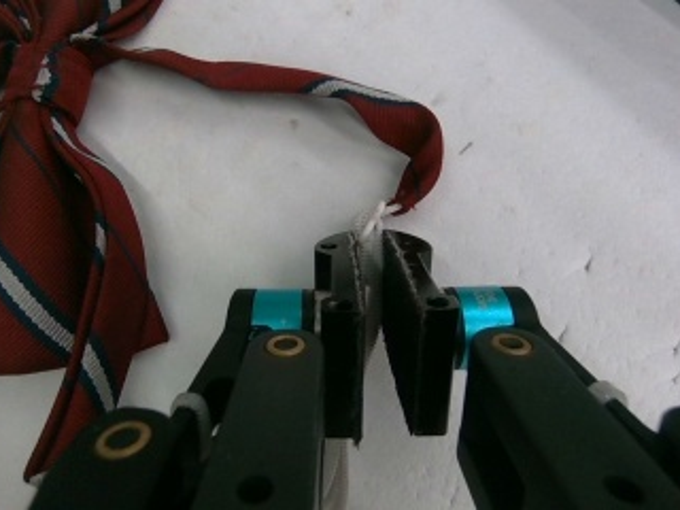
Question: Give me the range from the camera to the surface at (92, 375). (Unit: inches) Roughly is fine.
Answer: 4 in, roughly.

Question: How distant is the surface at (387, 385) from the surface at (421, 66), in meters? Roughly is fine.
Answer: Straight line: 0.08 m.

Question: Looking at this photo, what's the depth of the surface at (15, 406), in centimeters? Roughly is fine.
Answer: Its depth is about 10 cm.

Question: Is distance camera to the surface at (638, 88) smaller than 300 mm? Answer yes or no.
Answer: yes

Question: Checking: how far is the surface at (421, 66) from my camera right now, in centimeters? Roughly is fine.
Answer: I'd say 13 cm.

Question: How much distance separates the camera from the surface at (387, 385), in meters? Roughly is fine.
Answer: Maybe 0.11 m.

